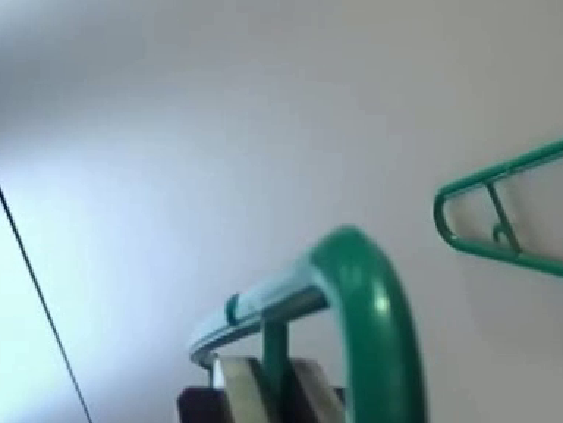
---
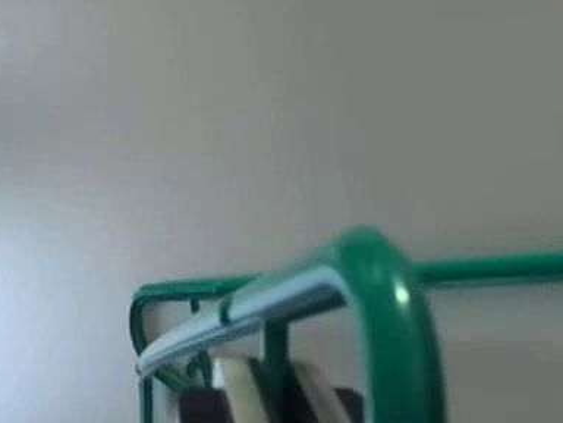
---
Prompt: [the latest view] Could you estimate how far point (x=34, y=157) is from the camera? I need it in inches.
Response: 22.9 inches.

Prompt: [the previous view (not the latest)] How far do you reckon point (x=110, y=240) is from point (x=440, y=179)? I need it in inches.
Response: Close to 26.1 inches.

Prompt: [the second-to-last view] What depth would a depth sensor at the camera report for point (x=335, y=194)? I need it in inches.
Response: 32.9 inches or so.

